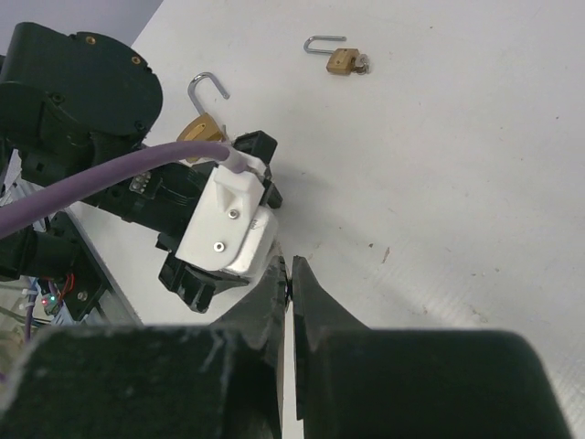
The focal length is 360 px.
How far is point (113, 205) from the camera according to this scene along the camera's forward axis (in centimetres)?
24.6

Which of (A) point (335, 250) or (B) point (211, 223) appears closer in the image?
(B) point (211, 223)

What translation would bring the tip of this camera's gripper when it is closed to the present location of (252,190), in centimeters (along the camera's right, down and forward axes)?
(-2.1, -3.5, 4.7)

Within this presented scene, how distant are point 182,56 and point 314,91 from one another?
0.273 metres

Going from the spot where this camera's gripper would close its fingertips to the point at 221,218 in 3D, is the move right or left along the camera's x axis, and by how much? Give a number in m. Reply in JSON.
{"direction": "left", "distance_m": 0.039}

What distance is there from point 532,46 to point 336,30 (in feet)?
0.679

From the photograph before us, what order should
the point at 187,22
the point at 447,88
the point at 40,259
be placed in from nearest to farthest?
the point at 447,88, the point at 40,259, the point at 187,22

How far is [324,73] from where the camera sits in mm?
408

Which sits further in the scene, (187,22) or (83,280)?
(187,22)

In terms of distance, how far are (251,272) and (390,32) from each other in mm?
321

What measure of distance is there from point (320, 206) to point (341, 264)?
6.5cm

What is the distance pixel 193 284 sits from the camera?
261 millimetres

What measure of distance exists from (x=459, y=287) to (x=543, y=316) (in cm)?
5.7

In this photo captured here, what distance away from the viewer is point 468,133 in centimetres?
31.0

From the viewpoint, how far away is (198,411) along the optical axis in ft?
0.098

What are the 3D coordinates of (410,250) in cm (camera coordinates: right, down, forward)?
(10.0, 2.4, 30.3)

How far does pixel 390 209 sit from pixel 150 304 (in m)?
0.301

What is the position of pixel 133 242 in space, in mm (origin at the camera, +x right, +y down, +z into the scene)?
(-214, 28, 473)

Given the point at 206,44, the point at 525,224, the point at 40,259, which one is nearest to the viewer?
the point at 525,224

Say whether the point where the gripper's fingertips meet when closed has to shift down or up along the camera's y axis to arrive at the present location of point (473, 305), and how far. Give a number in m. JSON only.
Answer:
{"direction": "down", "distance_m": 0.046}

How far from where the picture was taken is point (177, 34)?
581 millimetres

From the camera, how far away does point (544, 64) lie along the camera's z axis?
298 mm

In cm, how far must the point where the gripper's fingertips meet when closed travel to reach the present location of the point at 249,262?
5.5

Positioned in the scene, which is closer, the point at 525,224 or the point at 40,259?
the point at 525,224

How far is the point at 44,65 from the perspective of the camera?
163 mm

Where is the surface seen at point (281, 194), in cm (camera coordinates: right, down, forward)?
(-1.3, -3.0, 38.4)

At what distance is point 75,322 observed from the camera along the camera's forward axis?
483 millimetres
